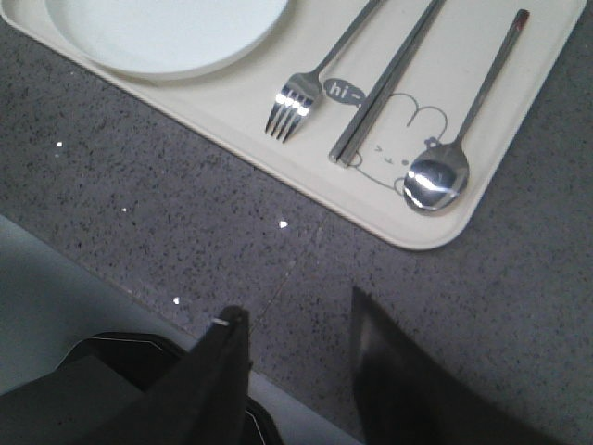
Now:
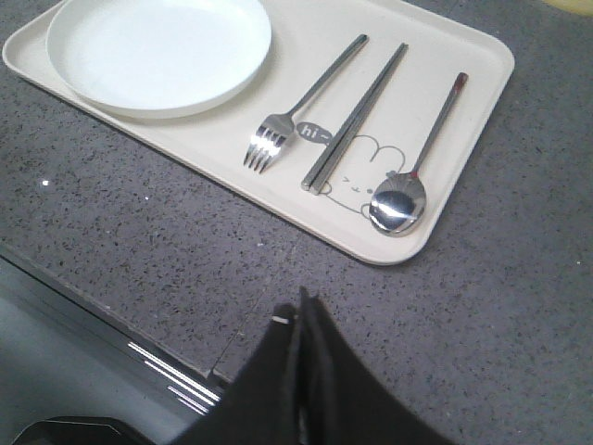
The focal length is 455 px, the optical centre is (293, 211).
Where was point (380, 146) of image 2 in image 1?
[419, 107]
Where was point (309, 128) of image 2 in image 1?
[339, 86]
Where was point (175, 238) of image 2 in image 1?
[194, 218]
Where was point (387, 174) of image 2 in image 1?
[426, 142]
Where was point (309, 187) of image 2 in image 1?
[336, 160]
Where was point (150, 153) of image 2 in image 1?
[164, 120]
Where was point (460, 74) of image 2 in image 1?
[520, 12]
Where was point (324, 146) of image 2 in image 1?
[355, 108]
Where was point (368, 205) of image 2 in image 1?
[402, 179]
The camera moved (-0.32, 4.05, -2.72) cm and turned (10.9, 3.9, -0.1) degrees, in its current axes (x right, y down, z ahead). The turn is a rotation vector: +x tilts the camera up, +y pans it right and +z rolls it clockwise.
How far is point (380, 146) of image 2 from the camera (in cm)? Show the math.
Match in image 1: (419, 107)
Lens distortion: small
Corrected for the turn = (419, 107) rotated by (-10.9, -3.9, 0.1) degrees = (384, 196)
Shift in y = 196 - 146 = 50 px
Pixels from centre = 196 - 211 = -15 px
Depth = (focal length * move down - pixels from centre * move ahead) / shift = (455 * 4.05 - (-15) * (-2.72)) / 50 = (1842.75 - 40.8) / 50 = 1801.95 / 50 = 36.0 cm
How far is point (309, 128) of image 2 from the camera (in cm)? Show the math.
Match in image 1: (339, 86)
Lens distortion: small
Corrected for the turn = (339, 86) rotated by (-10.9, -3.9, 0.1) degrees = (307, 176)
Shift in y = 176 - 128 = 48 px
Pixels from centre = 176 - 211 = -35 px
Depth = (focal length * move down - pixels from centre * move ahead) / shift = (455 * 4.05 - (-35) * (-2.72)) / 48 = (1842.75 - 95.2) / 48 = 1747.55 / 48 = 36.4 cm
